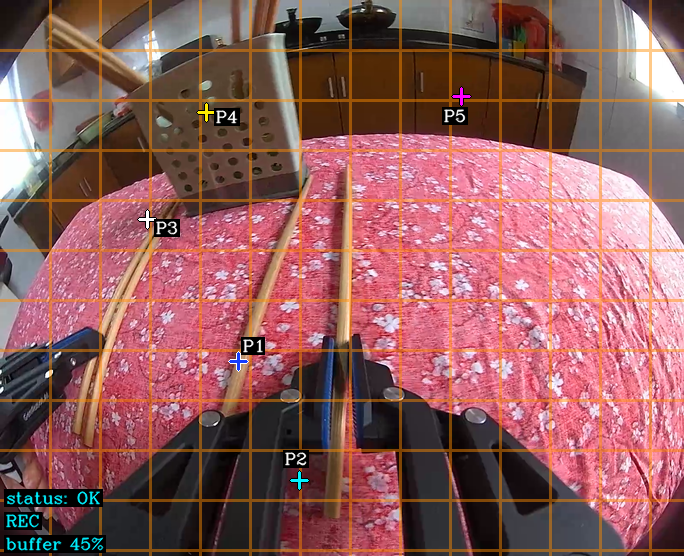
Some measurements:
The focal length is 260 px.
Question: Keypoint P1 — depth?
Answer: 12.8 centimetres.

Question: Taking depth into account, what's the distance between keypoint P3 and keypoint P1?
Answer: 24.4 centimetres.

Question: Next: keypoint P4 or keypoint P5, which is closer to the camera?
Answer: Keypoint P4.

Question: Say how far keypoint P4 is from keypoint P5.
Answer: 138.3 centimetres.

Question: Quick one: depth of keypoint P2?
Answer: 9.1 centimetres.

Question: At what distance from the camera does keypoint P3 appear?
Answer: 24.9 centimetres.

